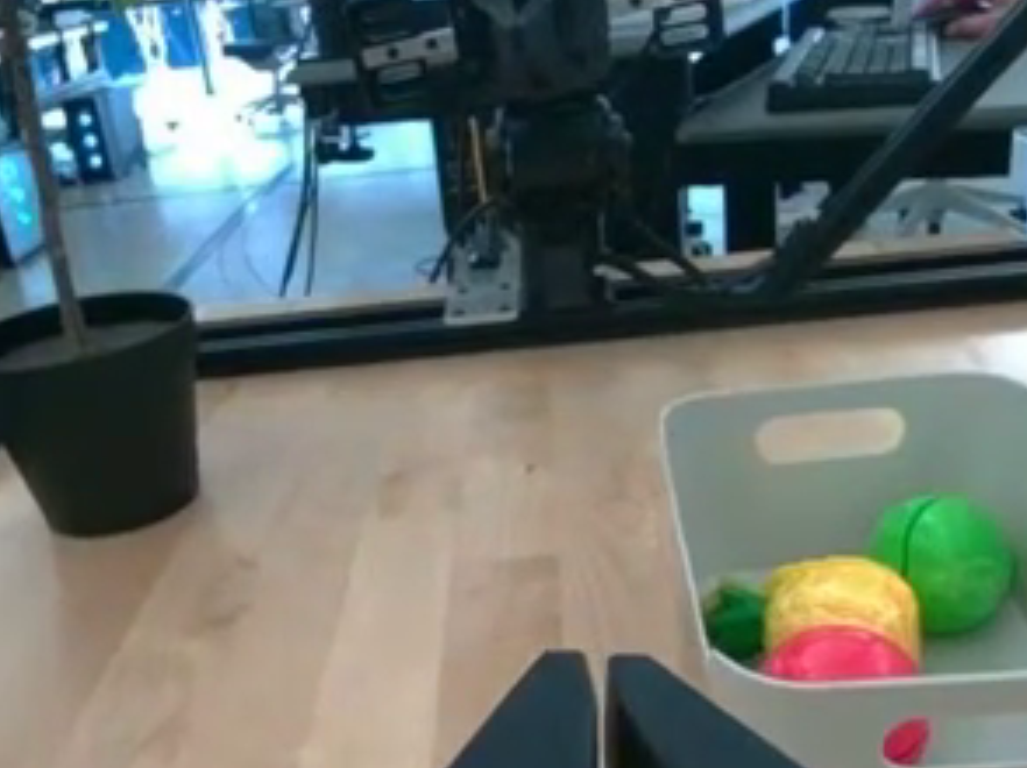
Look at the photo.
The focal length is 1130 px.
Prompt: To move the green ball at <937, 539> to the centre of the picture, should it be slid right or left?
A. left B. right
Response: A.

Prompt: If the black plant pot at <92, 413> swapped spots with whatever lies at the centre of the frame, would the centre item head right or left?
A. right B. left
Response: B.

